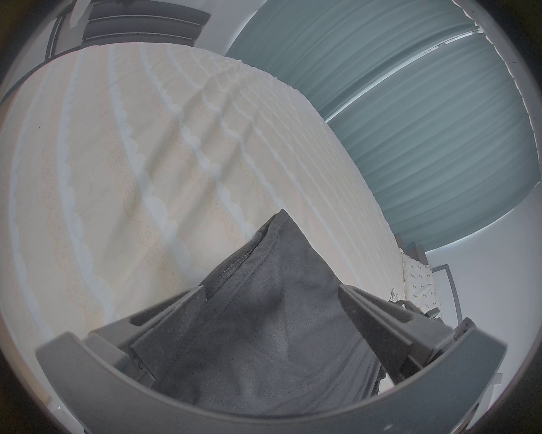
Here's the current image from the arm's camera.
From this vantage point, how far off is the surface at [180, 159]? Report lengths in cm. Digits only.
14.3
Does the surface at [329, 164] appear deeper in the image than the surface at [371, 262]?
Yes
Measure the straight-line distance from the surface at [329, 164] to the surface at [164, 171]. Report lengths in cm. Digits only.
48.8
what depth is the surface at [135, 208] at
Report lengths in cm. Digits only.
9.9
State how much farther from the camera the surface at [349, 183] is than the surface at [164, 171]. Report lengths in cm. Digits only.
44.8
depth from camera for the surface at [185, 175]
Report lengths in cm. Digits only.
14.1
